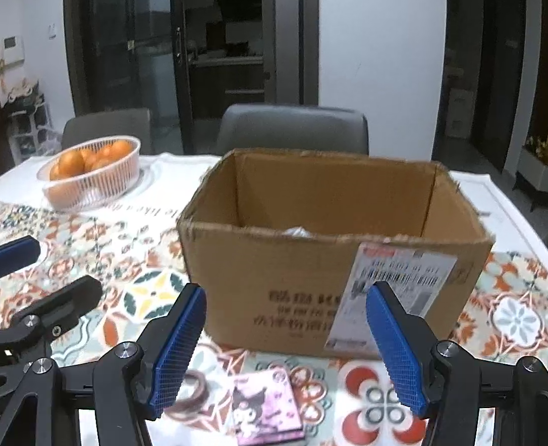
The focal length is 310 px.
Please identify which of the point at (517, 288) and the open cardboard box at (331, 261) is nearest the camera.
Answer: the open cardboard box at (331, 261)
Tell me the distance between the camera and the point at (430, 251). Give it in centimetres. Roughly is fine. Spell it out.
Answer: nineteen centimetres
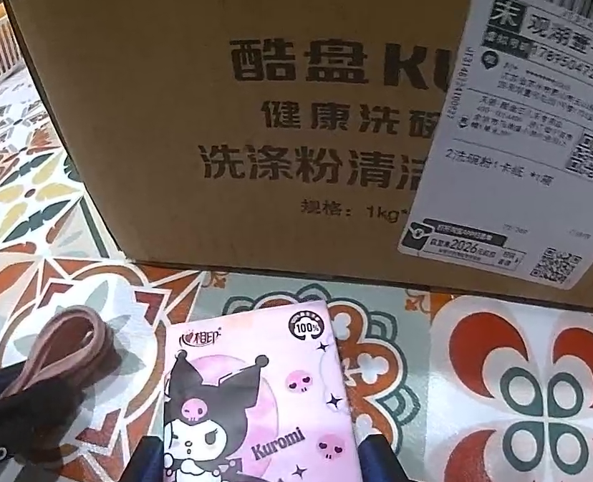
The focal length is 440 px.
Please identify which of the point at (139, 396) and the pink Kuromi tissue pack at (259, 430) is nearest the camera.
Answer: the pink Kuromi tissue pack at (259, 430)
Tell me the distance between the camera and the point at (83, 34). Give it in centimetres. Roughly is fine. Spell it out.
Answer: ten centimetres
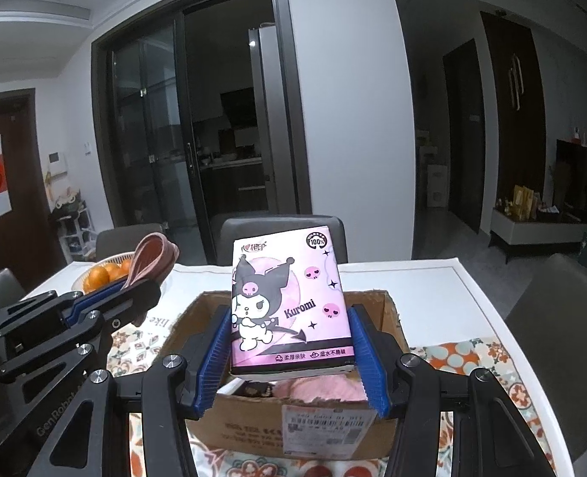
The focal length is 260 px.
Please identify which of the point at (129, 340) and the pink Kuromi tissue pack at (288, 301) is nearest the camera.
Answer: the pink Kuromi tissue pack at (288, 301)
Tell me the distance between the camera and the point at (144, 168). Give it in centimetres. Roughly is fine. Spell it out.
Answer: one hundred sixty-three centimetres
